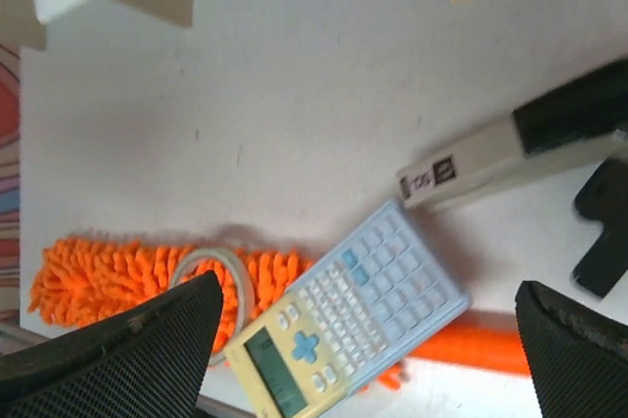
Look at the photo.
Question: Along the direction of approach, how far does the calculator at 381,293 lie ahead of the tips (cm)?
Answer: The calculator at 381,293: 7.2cm.

